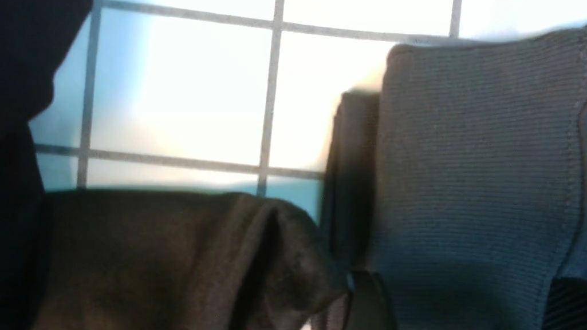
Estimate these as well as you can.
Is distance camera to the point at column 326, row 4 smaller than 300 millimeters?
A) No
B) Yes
B
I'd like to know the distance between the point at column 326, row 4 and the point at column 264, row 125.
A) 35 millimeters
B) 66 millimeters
A
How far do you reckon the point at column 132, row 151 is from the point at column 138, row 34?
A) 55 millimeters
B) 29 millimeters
B
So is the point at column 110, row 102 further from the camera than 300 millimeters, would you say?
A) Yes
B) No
B
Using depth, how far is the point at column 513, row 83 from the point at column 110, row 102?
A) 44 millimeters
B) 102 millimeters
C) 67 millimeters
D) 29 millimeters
B
